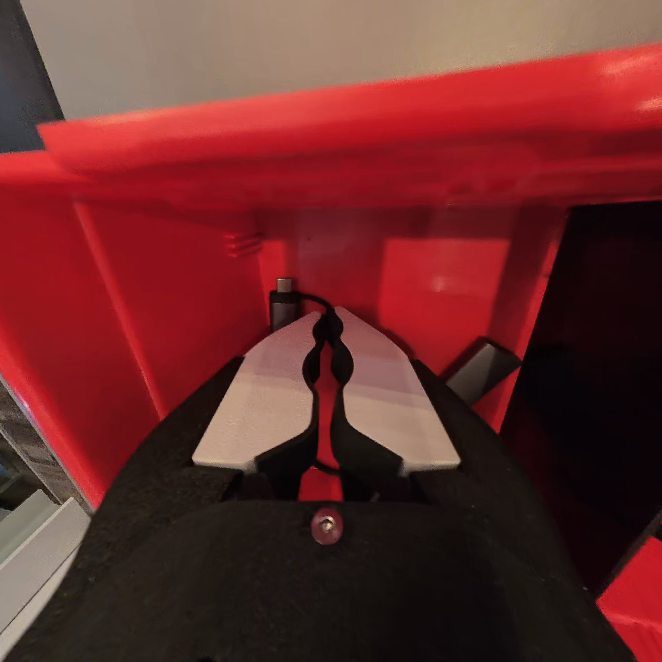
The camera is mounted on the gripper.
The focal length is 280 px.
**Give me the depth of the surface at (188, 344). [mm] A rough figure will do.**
104mm

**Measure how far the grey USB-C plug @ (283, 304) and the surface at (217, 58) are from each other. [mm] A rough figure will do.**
102mm

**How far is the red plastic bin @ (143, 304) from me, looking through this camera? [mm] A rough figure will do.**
84mm

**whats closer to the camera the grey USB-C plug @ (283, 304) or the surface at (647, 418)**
The surface at (647, 418)

